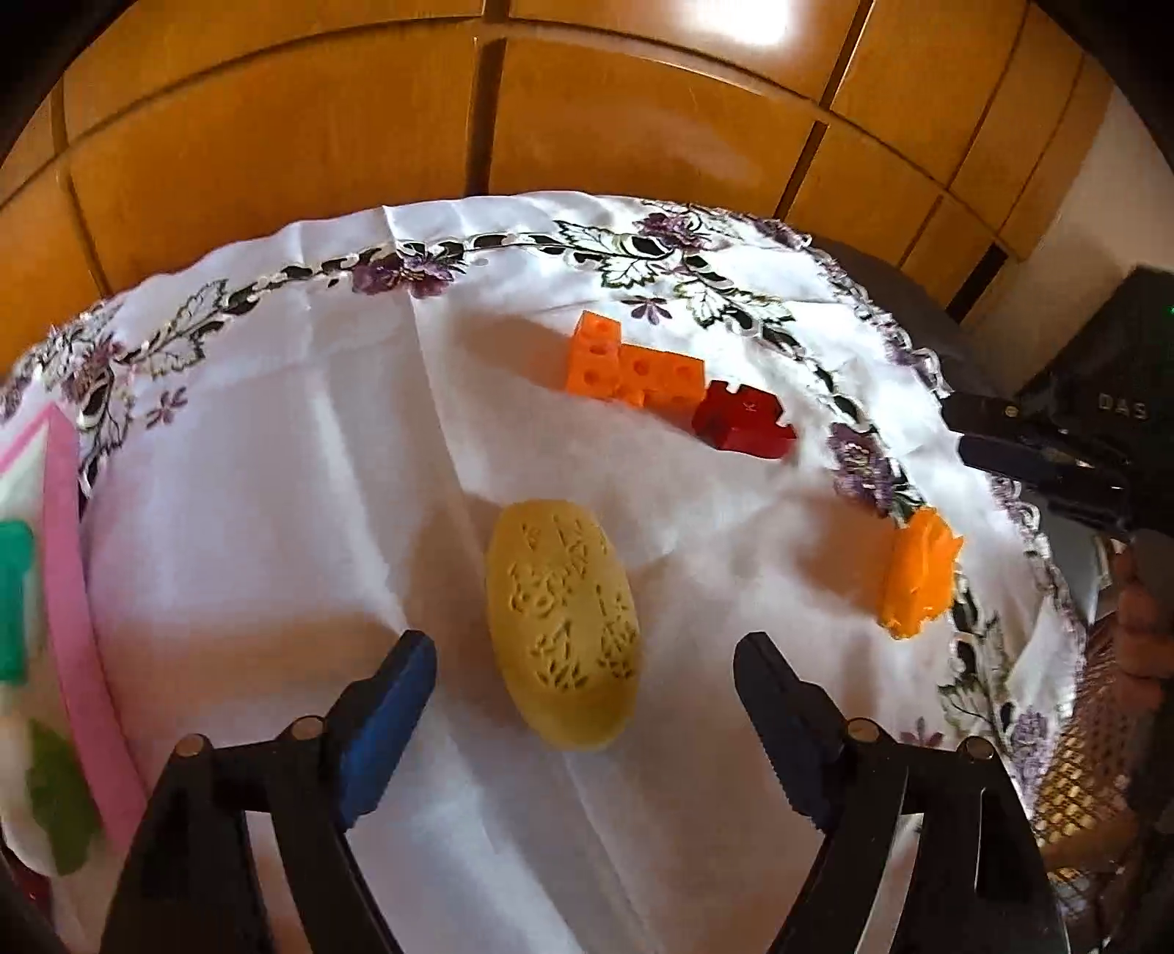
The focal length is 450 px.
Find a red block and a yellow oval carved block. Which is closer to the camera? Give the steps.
Red block: pixel (742, 420), depth ≈ 18.8 cm
Yellow oval carved block: pixel (563, 621), depth ≈ 10.7 cm
Depths: 10.7 < 18.8
Closer: yellow oval carved block
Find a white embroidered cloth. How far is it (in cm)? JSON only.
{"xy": [294, 470], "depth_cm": 14.5}
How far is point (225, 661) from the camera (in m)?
0.10
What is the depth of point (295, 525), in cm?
13.5
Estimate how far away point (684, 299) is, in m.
0.25
